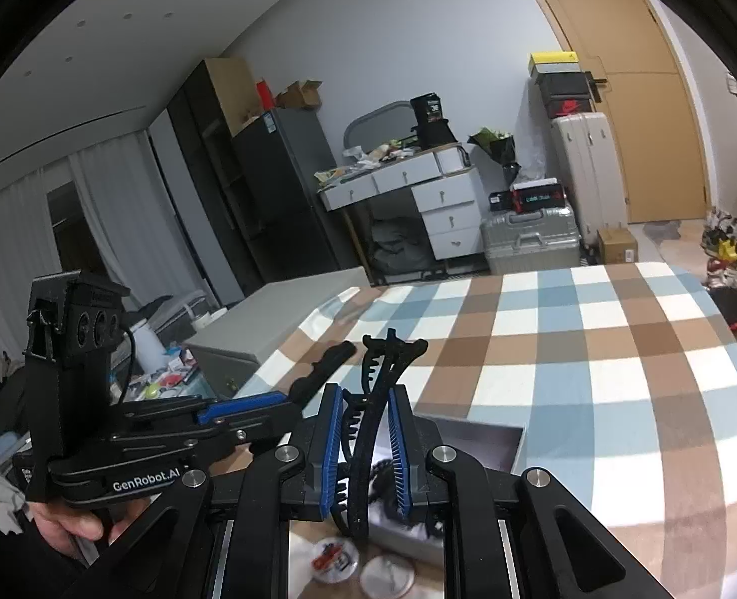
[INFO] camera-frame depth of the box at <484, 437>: 0.198 m
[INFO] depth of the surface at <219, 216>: 2.555 m
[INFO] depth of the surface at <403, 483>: 0.070 m
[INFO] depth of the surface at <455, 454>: 0.076 m
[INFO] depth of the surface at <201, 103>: 1.986 m
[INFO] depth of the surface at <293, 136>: 1.882 m
